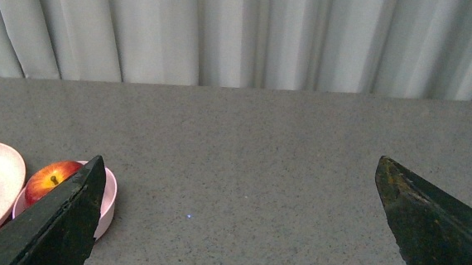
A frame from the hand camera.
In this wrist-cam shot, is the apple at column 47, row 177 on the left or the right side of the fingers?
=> Left
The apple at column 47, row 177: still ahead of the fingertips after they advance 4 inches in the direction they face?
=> Yep
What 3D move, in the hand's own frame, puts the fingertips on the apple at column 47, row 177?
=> Left by 7.8 inches; down by 8.4 inches; forward by 8.2 inches
